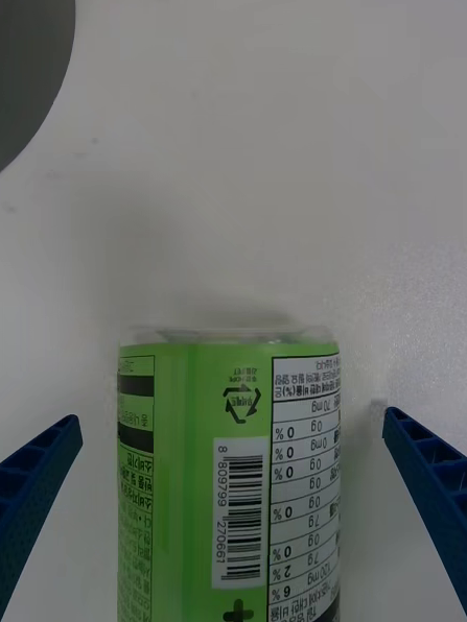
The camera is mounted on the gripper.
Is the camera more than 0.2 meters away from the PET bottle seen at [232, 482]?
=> Nope
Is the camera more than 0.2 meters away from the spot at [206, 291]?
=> Nope
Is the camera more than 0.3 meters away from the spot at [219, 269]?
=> Nope
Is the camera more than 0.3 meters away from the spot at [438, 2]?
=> Nope
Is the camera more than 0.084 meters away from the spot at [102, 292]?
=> Yep
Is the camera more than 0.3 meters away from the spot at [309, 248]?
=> Nope
